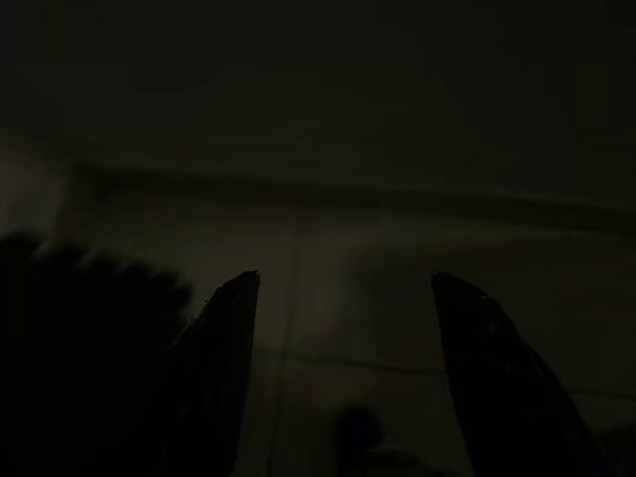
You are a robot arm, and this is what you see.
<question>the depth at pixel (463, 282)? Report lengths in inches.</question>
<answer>3.8 in</answer>
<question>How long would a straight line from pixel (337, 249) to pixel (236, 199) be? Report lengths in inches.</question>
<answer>8.0 in</answer>
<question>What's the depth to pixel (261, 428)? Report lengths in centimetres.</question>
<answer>58.1 cm</answer>
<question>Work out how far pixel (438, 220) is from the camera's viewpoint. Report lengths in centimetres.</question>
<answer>70.6 cm</answer>
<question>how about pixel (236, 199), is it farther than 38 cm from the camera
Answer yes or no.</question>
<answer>yes</answer>
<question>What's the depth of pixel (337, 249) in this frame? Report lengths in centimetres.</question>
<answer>67.8 cm</answer>
